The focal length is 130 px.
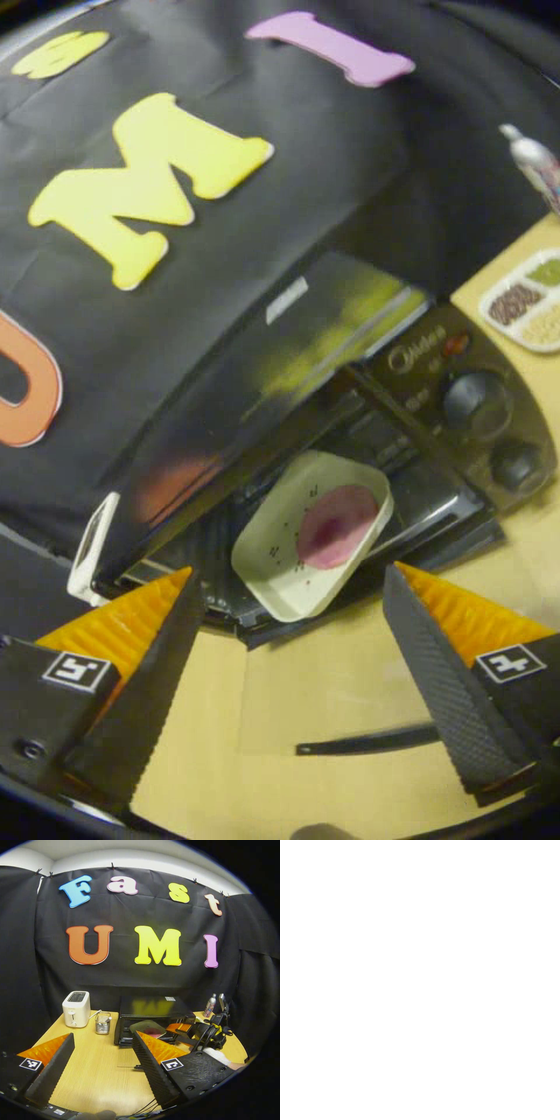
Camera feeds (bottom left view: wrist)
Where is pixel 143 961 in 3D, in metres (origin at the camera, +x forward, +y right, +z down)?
(0.795, 0.024, -0.134)

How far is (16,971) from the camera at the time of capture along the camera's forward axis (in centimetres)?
42.7

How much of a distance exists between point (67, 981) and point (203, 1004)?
107.6 centimetres

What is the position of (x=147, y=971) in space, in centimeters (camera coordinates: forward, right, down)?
(79.7, 4.8, -6.3)

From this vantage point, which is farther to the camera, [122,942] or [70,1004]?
[122,942]

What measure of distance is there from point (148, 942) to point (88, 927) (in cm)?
40.1

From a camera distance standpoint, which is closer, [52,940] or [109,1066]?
[109,1066]

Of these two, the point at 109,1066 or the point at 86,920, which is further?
the point at 86,920

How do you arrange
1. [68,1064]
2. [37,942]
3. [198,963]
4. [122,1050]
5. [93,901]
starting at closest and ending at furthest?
1. [68,1064]
2. [122,1050]
3. [37,942]
4. [93,901]
5. [198,963]

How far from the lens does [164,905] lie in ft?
2.461

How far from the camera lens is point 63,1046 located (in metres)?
0.087

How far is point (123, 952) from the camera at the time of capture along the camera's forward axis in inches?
29.85

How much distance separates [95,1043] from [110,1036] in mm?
85

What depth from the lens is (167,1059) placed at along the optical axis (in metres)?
0.084

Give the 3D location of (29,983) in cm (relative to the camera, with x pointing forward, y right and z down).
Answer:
(53.1, -65.4, 2.1)

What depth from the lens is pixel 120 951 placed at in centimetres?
75.3

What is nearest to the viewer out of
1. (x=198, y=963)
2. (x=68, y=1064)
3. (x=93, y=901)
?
(x=68, y=1064)

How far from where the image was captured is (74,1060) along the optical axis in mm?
331

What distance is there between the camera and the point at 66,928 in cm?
64.3

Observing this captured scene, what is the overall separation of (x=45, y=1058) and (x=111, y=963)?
72.9cm

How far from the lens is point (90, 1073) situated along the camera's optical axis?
0.289m

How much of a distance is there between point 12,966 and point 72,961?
0.387 meters

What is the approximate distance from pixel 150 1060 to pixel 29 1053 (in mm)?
106
